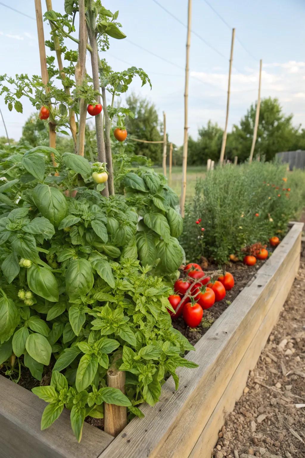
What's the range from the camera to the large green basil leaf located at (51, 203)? 97.2 centimetres
